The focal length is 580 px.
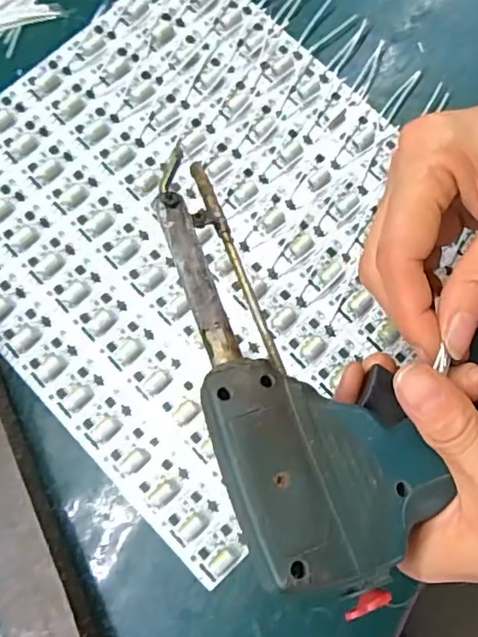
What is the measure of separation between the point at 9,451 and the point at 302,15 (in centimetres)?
29.5

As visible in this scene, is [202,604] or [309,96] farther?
[309,96]

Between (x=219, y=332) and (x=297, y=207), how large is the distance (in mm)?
126

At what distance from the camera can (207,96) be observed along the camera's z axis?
35.3 centimetres

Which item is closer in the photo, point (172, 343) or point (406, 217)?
point (406, 217)

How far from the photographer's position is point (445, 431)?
19.1 centimetres

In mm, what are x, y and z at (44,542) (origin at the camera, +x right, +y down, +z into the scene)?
(-87, 107, 294)

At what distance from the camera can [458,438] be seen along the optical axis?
0.621 feet

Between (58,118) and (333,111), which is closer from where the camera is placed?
(333,111)

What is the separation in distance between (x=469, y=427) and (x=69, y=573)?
207 millimetres

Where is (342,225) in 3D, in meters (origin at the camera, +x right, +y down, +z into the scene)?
(0.061, -0.051, 0.316)

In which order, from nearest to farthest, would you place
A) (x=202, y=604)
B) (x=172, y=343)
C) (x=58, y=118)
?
(x=202, y=604) < (x=172, y=343) < (x=58, y=118)

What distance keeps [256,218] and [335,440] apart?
16.0cm

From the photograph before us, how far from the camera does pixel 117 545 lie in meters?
0.301

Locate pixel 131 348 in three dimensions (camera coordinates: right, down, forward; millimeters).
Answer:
(-52, 17, 323)

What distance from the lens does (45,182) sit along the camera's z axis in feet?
1.174

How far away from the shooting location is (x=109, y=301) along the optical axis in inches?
13.06

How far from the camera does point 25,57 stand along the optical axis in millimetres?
386

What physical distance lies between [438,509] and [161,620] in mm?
159

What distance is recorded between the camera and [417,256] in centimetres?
20.3

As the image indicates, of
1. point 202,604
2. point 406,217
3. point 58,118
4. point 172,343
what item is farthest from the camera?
point 58,118

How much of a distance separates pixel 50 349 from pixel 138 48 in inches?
7.40

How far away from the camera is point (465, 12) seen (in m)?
0.336
